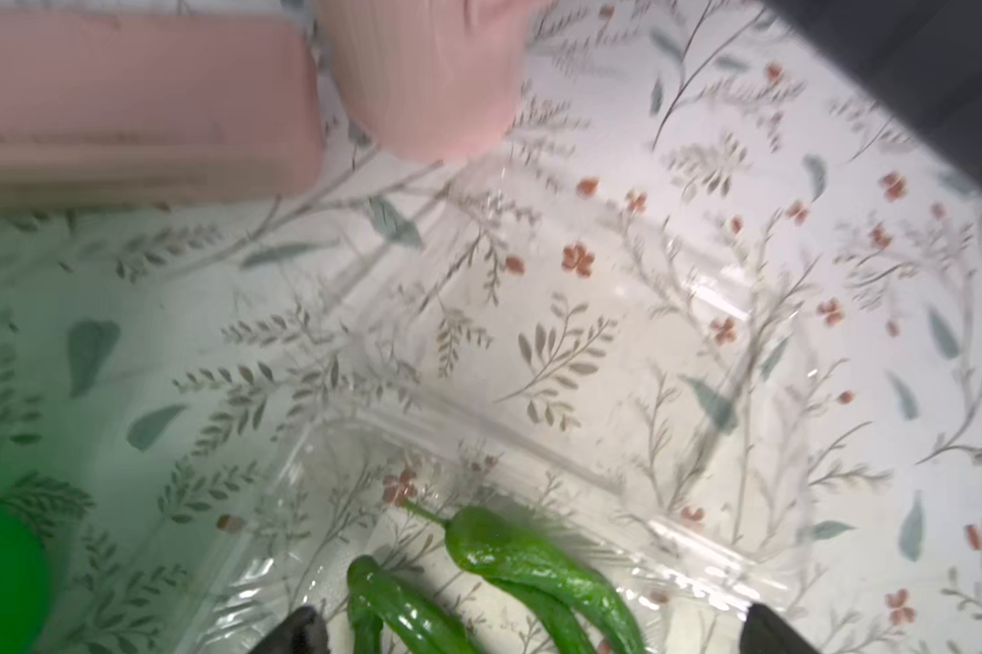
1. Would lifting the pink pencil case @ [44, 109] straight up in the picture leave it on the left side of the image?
yes
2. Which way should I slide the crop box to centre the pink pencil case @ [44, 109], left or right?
left
